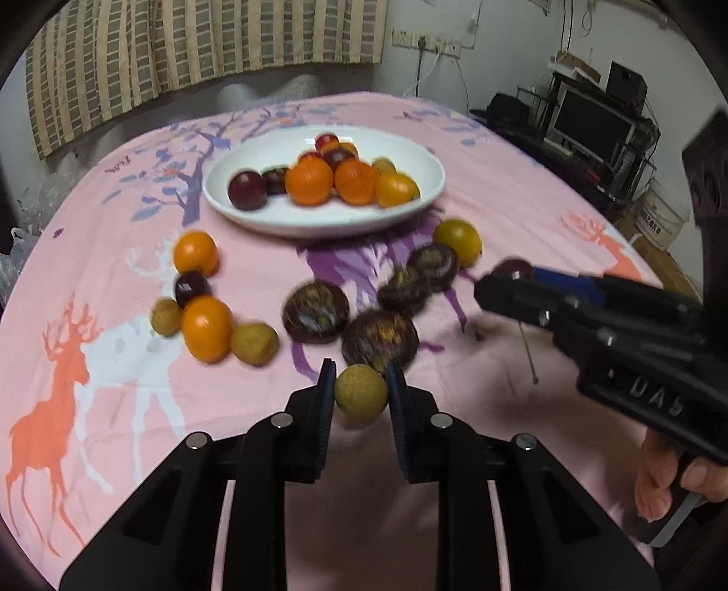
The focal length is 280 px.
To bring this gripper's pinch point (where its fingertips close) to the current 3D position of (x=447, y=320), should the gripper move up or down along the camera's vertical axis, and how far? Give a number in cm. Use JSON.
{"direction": "up", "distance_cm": 2.0}

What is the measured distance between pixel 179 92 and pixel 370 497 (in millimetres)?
1199

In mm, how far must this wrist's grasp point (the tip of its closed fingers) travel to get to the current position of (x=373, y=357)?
15

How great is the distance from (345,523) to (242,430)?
0.073 m

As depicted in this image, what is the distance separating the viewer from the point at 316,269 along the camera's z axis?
0.662 ft

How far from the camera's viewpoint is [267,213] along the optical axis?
24.3 centimetres

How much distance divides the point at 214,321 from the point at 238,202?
5.29 inches

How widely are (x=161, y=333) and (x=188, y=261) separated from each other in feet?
0.187

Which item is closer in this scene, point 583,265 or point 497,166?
point 583,265

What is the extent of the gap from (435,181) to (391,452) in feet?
0.803

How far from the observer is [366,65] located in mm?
824

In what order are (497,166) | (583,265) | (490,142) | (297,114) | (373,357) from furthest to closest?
(297,114) > (490,142) > (497,166) > (583,265) > (373,357)

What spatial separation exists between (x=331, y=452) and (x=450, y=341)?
0.101 metres

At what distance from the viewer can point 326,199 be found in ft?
0.854

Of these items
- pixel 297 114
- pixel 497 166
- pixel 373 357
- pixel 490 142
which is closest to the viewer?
pixel 373 357

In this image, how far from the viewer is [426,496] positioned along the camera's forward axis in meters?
0.113

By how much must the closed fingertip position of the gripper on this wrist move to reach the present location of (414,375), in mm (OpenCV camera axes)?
(32, 10, 28)

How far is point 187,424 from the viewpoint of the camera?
0.419ft

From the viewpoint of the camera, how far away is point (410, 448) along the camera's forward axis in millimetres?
72

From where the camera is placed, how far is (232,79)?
70.2 centimetres

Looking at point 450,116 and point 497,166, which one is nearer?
point 497,166

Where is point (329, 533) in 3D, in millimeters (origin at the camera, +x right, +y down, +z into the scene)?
(-15, 112, 99)

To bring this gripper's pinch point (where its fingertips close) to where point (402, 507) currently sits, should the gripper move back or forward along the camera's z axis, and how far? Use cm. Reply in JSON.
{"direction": "back", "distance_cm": 2.1}

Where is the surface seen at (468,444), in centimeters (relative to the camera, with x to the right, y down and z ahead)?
(3.0, 4.0, 6.5)

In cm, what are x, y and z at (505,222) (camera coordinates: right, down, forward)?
(15.3, -8.0, 25.8)

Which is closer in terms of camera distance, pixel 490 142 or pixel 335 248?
pixel 335 248

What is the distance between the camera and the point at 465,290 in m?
0.203
